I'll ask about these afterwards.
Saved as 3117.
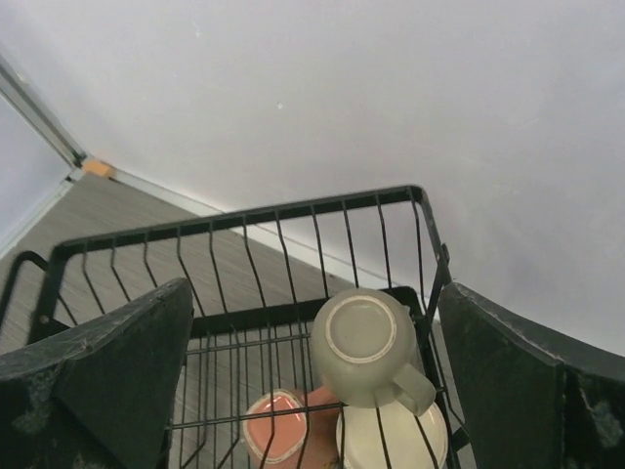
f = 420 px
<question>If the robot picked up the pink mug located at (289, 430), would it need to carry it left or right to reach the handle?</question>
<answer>right</answer>
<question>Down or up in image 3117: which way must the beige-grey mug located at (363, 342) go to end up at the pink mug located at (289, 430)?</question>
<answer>down</answer>
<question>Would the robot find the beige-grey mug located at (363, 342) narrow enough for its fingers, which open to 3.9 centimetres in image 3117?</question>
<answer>no</answer>
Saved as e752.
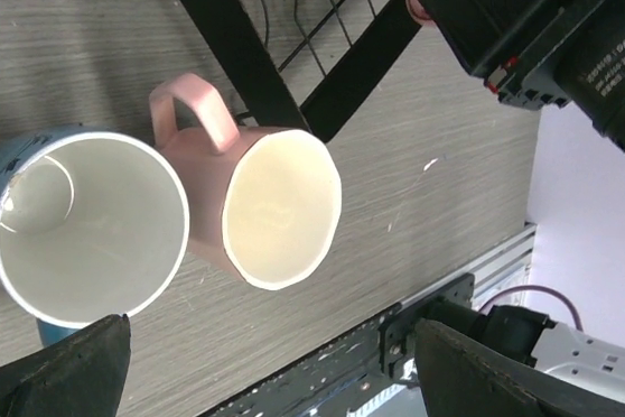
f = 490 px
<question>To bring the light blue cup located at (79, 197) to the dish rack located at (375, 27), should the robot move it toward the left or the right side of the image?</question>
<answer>right</answer>
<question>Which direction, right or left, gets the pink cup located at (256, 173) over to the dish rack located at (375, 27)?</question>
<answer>right</answer>
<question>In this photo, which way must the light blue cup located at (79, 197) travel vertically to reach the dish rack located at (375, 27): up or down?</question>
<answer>up</answer>
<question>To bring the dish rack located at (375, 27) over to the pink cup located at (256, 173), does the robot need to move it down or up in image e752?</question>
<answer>down</answer>
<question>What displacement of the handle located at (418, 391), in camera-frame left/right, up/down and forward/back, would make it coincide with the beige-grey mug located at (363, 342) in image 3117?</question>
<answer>left 2.9 centimetres, up 2.6 centimetres, forward 0.4 centimetres</answer>
